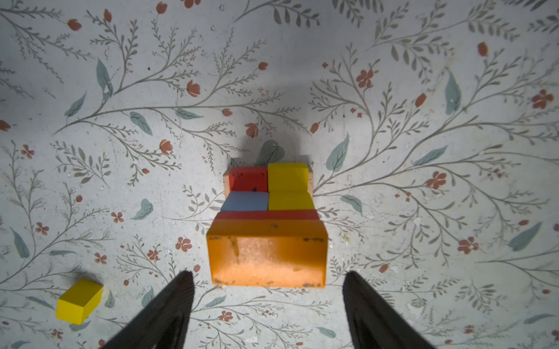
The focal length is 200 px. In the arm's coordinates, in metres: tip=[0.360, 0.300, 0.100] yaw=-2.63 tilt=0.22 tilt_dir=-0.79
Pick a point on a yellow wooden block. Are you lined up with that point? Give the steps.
Yellow wooden block: at (80, 299)
Going straight down, the gripper lands at: (267, 278)
Error right in the picture ≈ -0.194 m
Error up in the picture ≈ -0.098 m
Picture right, in the arm's axes = (cos(yaw), sin(yaw)) = (cos(-2.63), sin(-2.63)) = (-0.872, -0.490)
Picture up, in the arm's axes = (-sin(yaw), cos(yaw)) = (0.490, -0.872)
Move = error right · picture right + error up · picture up = -0.194 · (-0.872, -0.490) + (-0.098) · (0.490, -0.872) = (0.121, 0.181) m
New position = tip + move = (0.360, 0.300) + (0.121, 0.181) = (0.481, 0.481) m
Length of the move = √(0.121² + 0.181²) = 0.218 m
Lined up (within 0.02 m)? 0.218 ≥ 0.02, so no
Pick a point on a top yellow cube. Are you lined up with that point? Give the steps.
Top yellow cube: at (288, 176)
Going straight down, the gripper lands at: (267, 278)
Error right in the picture ≈ 0.011 m
Error up in the picture ≈ 0.032 m
Picture right, in the arm's axes = (cos(yaw), sin(yaw)) = (cos(-2.63), sin(-2.63)) = (-0.872, -0.490)
Picture up, in the arm's axes = (-sin(yaw), cos(yaw)) = (0.490, -0.872)
Move = error right · picture right + error up · picture up = 0.011 · (-0.872, -0.490) + 0.032 · (0.490, -0.872) = (0.006, -0.033) m
New position = tip + move = (0.360, 0.300) + (0.006, -0.033) = (0.366, 0.267) m
Length of the move = √(0.006² + (-0.033)²) = 0.034 m
Lined up (within 0.02 m)? 0.034 ≥ 0.02, so no
